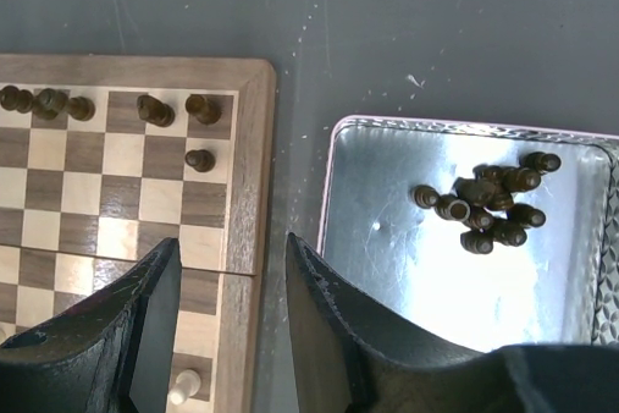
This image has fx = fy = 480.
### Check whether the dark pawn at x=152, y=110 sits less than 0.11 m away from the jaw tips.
No.

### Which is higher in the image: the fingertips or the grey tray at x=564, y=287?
The fingertips.

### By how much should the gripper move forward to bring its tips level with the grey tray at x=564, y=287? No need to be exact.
Around 0.06 m.

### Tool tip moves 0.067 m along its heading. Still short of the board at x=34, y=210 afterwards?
Yes.

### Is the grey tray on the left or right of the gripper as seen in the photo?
Right.

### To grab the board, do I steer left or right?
Left.

